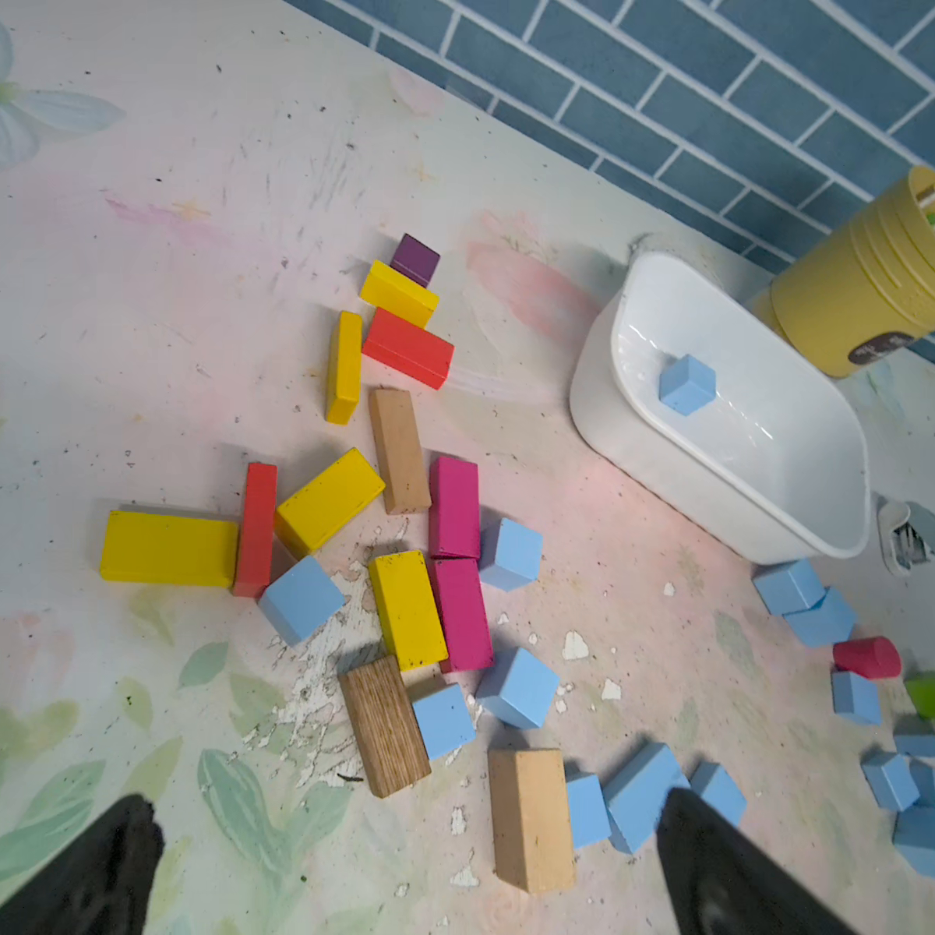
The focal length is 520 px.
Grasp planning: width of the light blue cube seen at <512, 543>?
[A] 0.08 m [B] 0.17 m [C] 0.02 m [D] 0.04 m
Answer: D
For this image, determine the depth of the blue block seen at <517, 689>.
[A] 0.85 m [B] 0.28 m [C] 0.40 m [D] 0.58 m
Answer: B
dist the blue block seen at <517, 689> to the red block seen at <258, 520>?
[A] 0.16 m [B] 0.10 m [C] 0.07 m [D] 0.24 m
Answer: A
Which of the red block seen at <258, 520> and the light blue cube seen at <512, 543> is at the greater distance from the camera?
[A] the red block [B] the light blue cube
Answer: B
